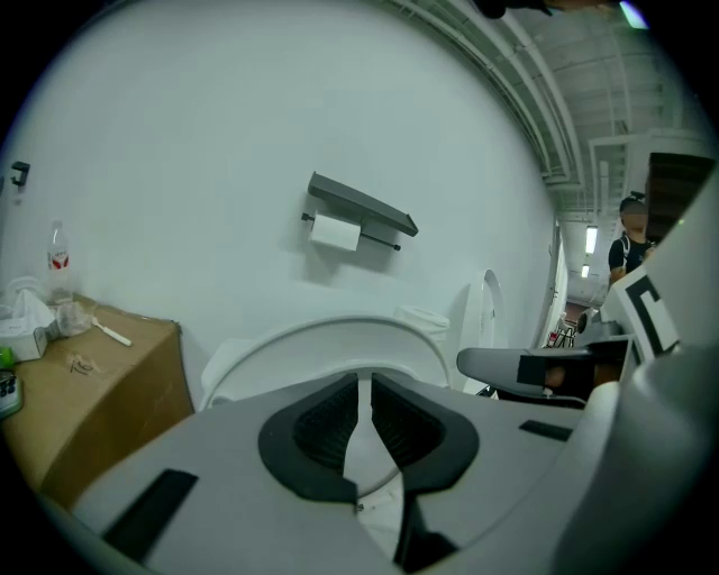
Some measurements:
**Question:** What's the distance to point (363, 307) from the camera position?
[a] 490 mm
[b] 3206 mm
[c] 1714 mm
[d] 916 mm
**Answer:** [a]

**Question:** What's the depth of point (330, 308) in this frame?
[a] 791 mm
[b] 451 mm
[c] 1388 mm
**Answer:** [b]

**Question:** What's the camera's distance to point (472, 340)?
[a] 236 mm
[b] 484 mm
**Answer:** [b]

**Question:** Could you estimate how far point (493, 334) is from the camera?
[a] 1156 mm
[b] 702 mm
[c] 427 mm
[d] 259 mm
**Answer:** [b]

